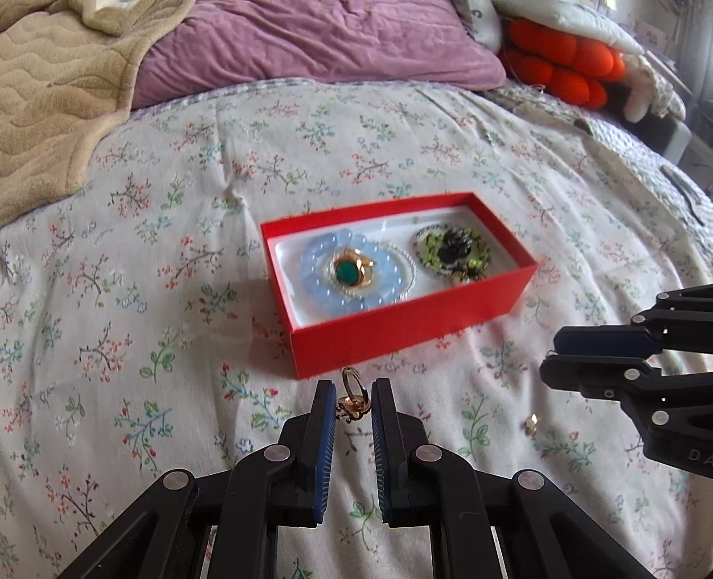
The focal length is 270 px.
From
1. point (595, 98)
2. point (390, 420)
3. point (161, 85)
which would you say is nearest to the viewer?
point (390, 420)

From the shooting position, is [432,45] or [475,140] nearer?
[475,140]

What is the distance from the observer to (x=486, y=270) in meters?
0.229

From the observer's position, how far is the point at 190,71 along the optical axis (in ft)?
1.380

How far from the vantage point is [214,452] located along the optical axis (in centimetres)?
16.5

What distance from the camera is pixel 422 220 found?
0.255 meters

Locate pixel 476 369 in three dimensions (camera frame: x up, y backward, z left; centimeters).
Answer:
(-4.9, -21.7, -8.4)

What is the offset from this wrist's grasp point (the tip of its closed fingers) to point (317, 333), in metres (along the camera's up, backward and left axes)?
(0.017, -0.042, 0.020)

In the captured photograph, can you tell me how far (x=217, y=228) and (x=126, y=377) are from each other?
153mm

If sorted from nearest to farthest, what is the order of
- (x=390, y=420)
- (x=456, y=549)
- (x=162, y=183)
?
(x=456, y=549)
(x=390, y=420)
(x=162, y=183)

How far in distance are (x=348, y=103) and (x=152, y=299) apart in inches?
14.00

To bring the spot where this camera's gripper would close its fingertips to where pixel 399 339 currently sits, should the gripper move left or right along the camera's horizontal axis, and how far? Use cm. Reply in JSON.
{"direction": "right", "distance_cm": 2.8}

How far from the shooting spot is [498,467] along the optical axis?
0.175m

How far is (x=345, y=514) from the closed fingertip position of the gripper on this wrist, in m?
0.089

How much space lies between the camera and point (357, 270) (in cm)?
20.2

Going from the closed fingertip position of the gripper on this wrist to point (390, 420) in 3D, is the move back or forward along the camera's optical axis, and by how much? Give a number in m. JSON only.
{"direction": "back", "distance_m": 0.037}

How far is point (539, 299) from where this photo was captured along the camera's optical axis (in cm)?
25.8

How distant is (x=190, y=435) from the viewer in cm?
16.8

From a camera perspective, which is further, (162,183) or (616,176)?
(616,176)

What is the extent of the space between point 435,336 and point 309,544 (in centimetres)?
16.2

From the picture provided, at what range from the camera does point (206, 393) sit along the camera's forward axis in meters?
0.185

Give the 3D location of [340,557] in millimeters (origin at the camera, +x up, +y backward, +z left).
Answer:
(-140, -136, 9)

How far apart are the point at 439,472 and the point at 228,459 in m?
0.143

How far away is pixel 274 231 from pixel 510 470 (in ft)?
0.746

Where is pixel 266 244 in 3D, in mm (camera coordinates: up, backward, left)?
(36, -204, 59)

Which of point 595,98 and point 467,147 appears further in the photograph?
point 595,98

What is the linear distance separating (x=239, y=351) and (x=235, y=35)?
57.4cm
